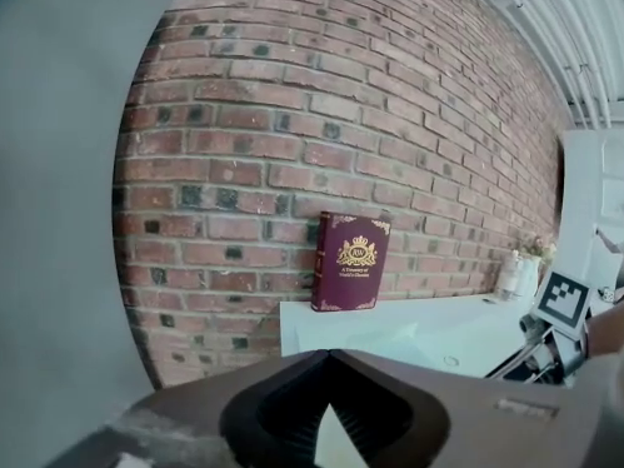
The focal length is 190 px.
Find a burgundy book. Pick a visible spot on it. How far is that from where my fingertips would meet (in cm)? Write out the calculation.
Where the fingertips would meet: at (335, 339), depth ≈ 11.0 cm
Burgundy book: at (352, 243), depth ≈ 39.1 cm
Ahead = object depth - fingertip depth = 39.1 - 11.0 = 28.1 cm
Right of the fingertips ≈ 5.4 cm
Down from the fingertips ≈ -7.3 cm
Straight-line distance = √(ahead² + right² + down²) = √(28.1² + 5.4² + (-7.3)²) = 29.5 cm
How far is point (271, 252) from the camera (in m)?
0.402
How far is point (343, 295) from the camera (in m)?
0.414
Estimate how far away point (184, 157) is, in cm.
30.8
